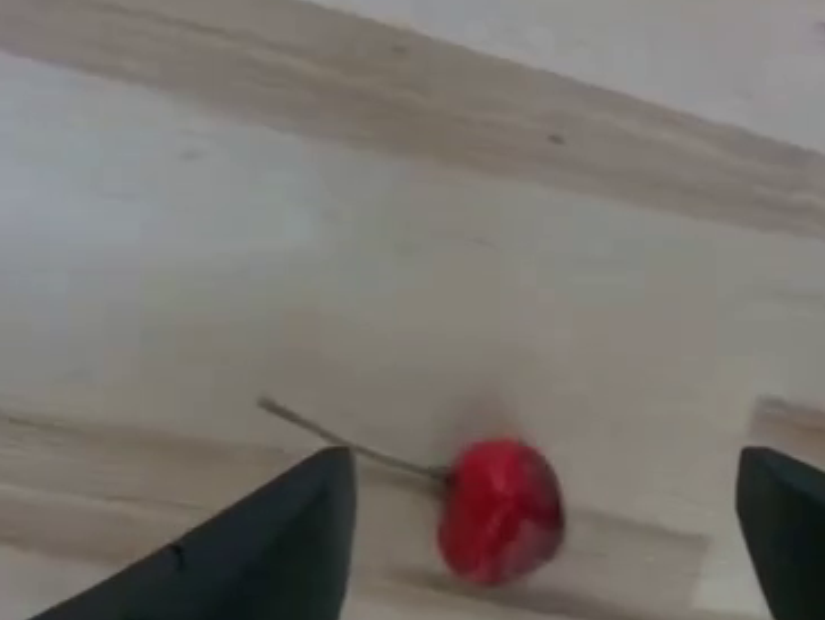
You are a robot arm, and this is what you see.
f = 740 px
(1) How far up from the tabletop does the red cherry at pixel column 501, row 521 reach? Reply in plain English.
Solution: In this pose, the height of the red cherry at pixel column 501, row 521 is 17 millimetres.
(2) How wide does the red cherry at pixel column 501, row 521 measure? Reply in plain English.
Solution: The width of the red cherry at pixel column 501, row 521 is 20 millimetres.
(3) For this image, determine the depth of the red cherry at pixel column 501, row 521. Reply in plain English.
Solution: The red cherry at pixel column 501, row 521 lies at roughly 118 millimetres from the camera.
